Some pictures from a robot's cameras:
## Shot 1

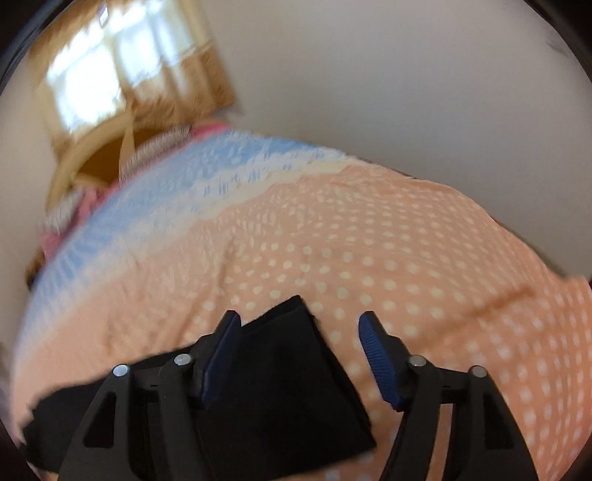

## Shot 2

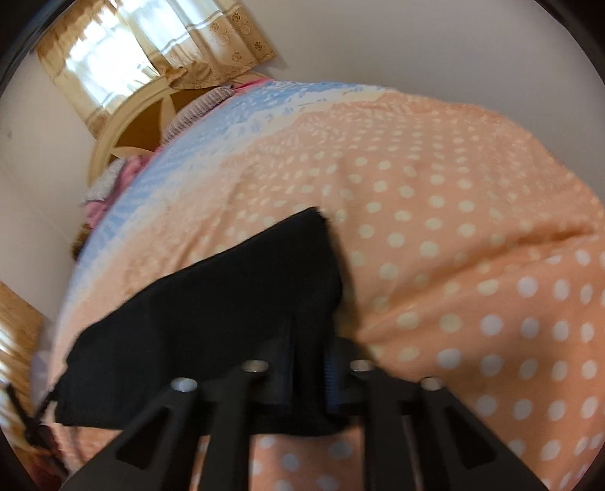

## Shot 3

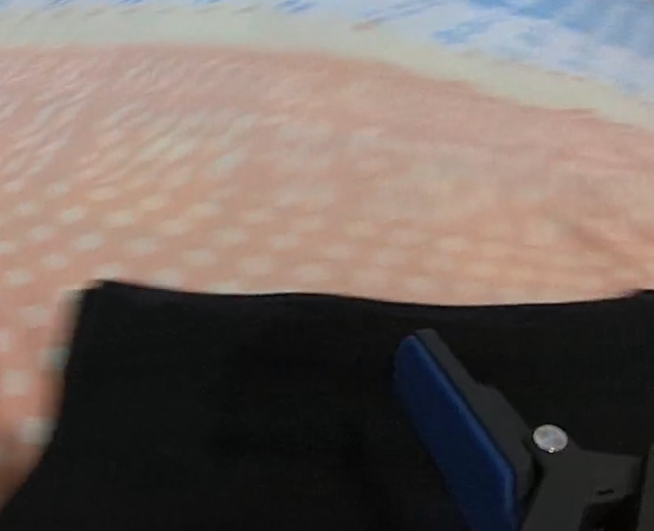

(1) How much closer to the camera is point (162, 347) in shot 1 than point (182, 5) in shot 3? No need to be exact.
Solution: 15 cm.
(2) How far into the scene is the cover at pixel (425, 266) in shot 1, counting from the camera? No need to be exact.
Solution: 23 cm.
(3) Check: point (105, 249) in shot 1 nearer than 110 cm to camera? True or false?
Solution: True.
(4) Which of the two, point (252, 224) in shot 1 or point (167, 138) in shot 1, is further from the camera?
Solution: Point (167, 138) in shot 1.
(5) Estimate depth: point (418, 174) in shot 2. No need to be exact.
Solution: 17 cm.
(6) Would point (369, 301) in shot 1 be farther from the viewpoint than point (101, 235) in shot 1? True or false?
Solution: False.
